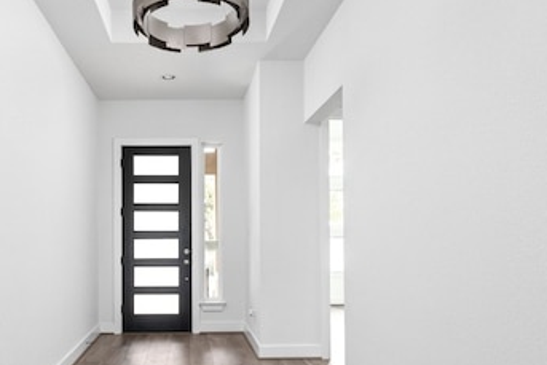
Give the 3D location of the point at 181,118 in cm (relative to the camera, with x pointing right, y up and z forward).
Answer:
(-112, 76, 625)

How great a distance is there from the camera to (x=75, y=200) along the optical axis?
15.6 feet

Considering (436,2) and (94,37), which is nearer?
(436,2)

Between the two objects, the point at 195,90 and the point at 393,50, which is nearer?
the point at 393,50

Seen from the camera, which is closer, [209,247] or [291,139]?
[291,139]

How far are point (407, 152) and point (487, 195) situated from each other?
0.75 metres

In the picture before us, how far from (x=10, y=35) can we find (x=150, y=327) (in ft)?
13.1

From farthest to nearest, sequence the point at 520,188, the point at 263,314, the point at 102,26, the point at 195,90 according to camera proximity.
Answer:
the point at 195,90
the point at 263,314
the point at 102,26
the point at 520,188

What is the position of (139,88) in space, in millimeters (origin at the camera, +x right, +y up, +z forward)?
(-1483, 1031, 5702)

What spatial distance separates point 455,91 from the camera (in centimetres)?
232

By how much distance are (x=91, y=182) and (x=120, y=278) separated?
3.94 feet

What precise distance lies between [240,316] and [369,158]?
3448 mm

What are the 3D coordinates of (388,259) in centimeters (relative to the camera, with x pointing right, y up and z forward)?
(61, -43, 300)

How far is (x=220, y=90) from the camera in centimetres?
594

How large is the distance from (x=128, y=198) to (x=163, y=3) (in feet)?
12.6

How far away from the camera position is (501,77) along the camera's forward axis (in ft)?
6.57

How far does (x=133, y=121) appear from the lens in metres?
6.14

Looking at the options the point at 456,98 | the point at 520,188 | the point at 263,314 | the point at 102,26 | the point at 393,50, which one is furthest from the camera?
the point at 263,314

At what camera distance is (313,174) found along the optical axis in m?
5.04

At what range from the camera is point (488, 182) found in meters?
2.06

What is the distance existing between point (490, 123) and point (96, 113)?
4855 millimetres

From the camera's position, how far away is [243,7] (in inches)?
109

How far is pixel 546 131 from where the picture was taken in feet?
5.80
